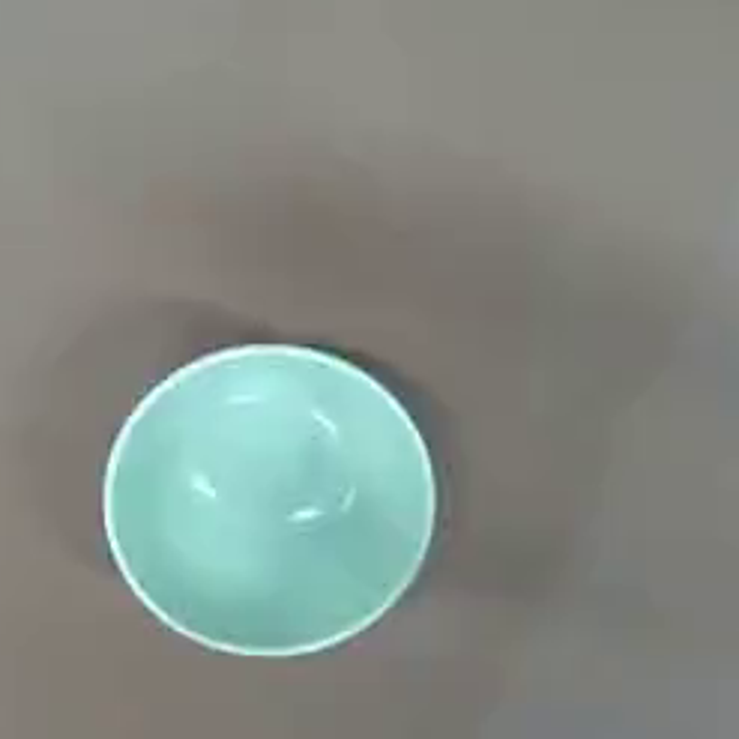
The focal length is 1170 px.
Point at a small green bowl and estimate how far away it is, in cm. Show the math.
Location: (270, 501)
Edge pixels: (103, 501), (435, 501)
Size in pixels = 435 - 103 = 332 px
Physical size ≈ 12.4 cm
Distance = focal length * physical size / size in pixels = 1170 * 12.4 / 332 = 43.7 cm
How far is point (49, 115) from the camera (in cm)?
43.1
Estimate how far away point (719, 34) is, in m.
0.423
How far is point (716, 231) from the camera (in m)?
0.446
